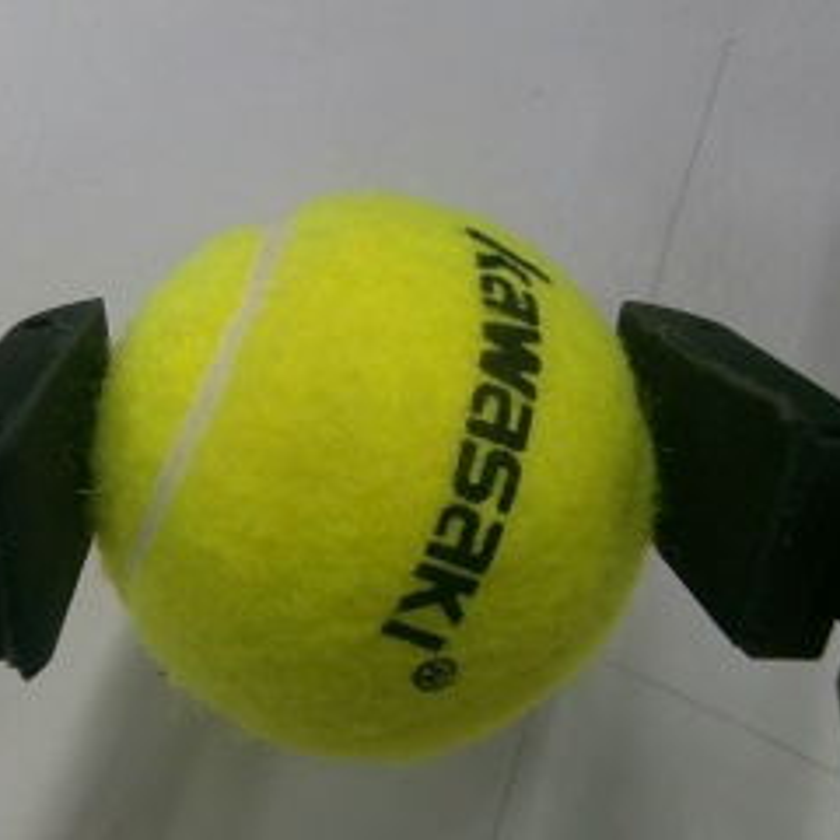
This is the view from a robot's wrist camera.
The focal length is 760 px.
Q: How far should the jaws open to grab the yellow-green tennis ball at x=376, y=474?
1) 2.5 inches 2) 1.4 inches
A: 1
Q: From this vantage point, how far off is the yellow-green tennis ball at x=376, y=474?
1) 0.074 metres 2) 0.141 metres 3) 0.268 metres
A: 1
